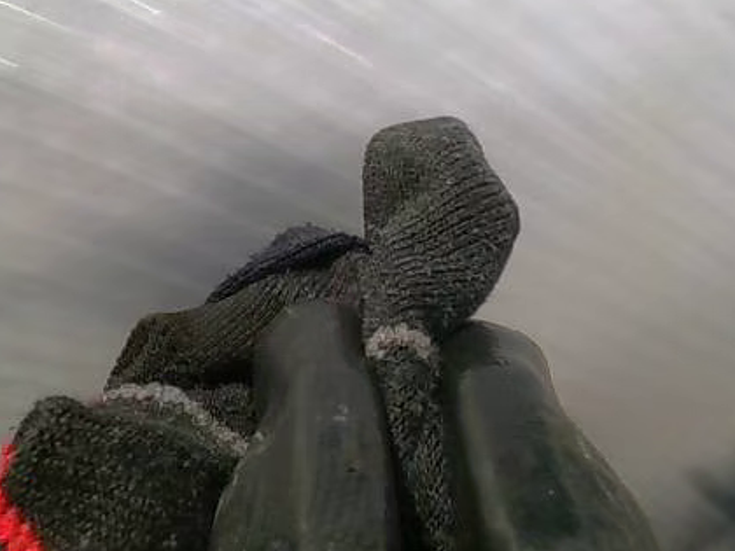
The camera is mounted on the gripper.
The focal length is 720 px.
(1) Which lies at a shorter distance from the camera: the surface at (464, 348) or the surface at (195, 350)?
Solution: The surface at (464, 348).
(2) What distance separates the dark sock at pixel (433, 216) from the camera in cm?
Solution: 9.1 centimetres.
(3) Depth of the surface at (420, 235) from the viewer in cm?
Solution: 9.0 centimetres.
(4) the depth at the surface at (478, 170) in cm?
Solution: 9.5 centimetres.
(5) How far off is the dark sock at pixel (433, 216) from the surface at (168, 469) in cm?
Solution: 4.4 centimetres.
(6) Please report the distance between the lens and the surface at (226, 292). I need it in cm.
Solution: 11.3 centimetres.
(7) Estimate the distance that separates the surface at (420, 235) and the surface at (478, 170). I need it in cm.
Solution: 1.3 centimetres.
